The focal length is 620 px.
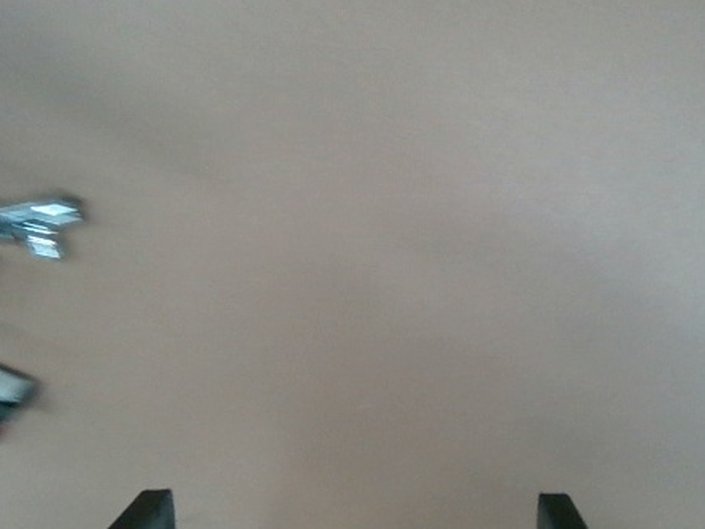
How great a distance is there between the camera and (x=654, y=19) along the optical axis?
391 mm

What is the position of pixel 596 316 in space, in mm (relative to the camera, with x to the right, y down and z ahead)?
(185, 40, 454)

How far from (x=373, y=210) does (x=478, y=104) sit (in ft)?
0.32

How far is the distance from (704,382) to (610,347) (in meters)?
0.09

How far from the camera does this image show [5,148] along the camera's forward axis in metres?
0.41

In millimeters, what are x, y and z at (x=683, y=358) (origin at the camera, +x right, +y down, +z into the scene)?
(262, 74, 467)

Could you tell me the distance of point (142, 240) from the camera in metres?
0.43

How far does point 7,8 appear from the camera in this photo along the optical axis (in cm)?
38.4

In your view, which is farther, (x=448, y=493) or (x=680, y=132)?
(x=448, y=493)

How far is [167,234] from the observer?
428 millimetres

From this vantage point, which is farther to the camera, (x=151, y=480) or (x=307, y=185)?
(x=151, y=480)

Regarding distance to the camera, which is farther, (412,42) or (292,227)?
(292,227)

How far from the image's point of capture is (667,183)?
16.67 inches

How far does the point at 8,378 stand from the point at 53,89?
20.4 centimetres

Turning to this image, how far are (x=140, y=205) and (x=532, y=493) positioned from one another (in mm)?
382

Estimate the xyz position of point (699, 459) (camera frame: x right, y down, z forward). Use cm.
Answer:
(29.7, 16.7, 49.7)

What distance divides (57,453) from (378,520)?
25.8 centimetres

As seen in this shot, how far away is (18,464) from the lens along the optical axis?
18.87 inches

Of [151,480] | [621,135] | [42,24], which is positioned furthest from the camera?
[151,480]

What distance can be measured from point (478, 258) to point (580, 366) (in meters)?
0.12

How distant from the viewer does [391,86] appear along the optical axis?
15.79 inches

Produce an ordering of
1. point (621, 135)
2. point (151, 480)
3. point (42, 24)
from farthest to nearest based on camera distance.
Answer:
point (151, 480)
point (621, 135)
point (42, 24)

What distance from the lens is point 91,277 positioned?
43.5 centimetres
